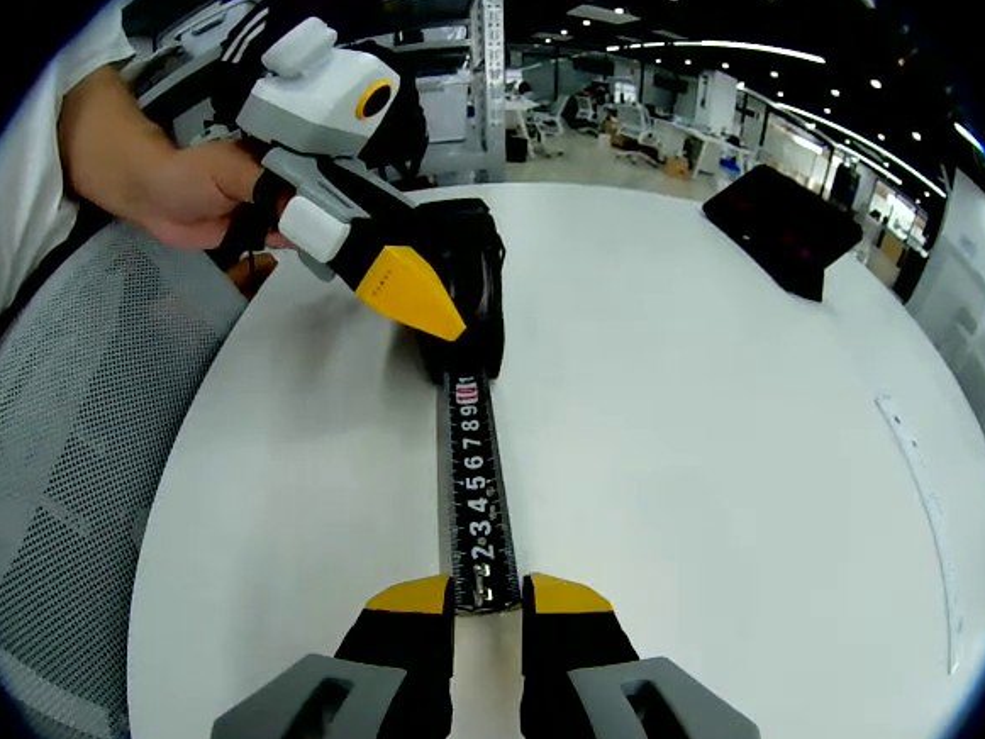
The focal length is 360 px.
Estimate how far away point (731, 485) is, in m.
0.153
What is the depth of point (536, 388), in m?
0.200
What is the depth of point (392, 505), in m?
0.155
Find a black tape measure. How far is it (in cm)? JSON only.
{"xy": [478, 524], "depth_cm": 12.2}
